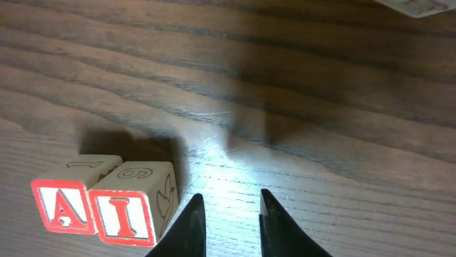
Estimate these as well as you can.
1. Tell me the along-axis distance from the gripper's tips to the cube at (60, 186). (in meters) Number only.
0.012
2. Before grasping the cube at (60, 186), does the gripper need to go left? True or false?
true
